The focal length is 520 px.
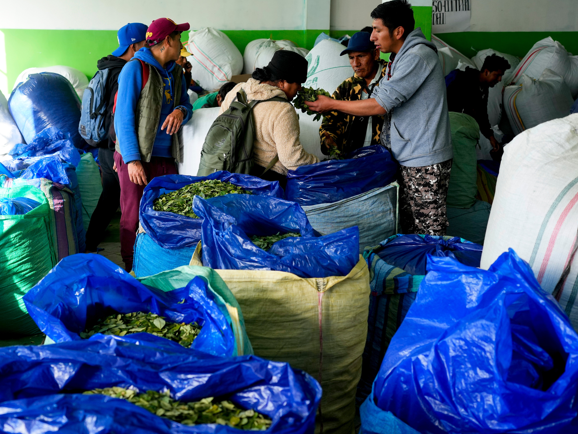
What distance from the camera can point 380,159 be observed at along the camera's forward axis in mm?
2434

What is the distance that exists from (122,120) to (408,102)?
1.37m

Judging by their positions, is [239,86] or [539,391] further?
[239,86]

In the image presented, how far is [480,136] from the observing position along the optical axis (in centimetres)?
423

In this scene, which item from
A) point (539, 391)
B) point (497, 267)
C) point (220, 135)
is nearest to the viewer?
point (539, 391)

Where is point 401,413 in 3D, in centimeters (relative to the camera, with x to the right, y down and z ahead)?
(24, 42, 111)

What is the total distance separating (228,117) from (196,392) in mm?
1687

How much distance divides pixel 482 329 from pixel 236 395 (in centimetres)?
47

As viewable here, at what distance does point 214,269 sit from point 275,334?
0.79 ft

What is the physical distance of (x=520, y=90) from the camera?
13.9ft

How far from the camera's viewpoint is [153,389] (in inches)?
36.6

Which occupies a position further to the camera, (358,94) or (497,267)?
(358,94)

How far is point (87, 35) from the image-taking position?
17.6ft

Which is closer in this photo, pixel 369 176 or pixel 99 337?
pixel 99 337

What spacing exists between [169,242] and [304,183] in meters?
0.74

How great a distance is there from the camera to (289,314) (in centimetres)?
136

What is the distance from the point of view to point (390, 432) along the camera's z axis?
3.54 feet

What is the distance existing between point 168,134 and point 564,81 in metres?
3.56

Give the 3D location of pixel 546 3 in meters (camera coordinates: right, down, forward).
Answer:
(2.94, -2.44, 5.90)

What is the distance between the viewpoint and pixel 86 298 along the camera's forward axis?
1.22 meters

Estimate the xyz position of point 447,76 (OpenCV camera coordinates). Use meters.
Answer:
(1.26, -1.11, 4.09)

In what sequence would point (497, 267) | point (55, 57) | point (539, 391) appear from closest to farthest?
point (539, 391)
point (497, 267)
point (55, 57)

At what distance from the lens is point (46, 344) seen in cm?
109
